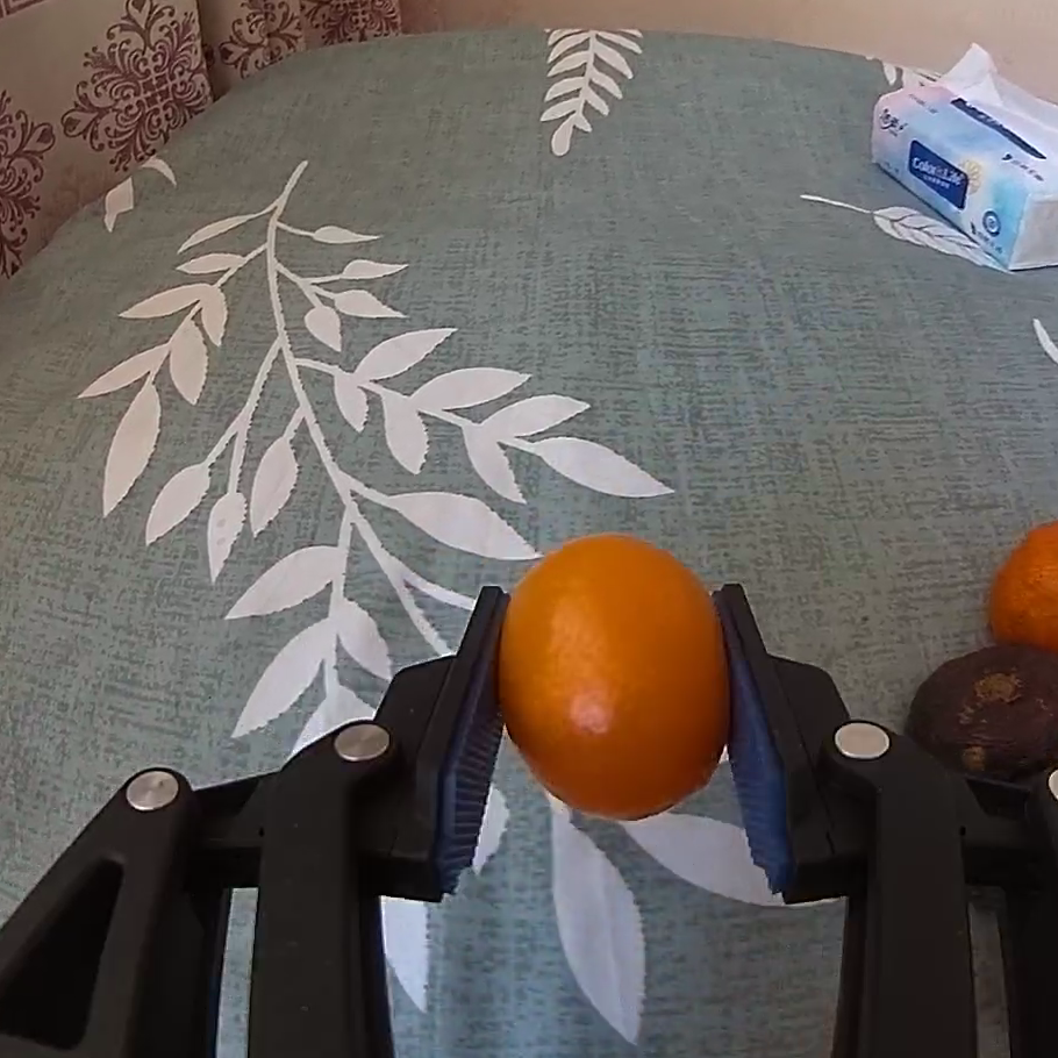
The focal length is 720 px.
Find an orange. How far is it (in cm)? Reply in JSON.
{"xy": [608, 665], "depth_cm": 9.1}
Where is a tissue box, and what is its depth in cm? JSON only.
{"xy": [957, 157], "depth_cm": 31.4}
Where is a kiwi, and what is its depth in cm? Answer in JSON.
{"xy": [996, 713], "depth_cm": 13.1}
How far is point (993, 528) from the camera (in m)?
0.201
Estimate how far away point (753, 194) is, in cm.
33.9
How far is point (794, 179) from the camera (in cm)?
35.4
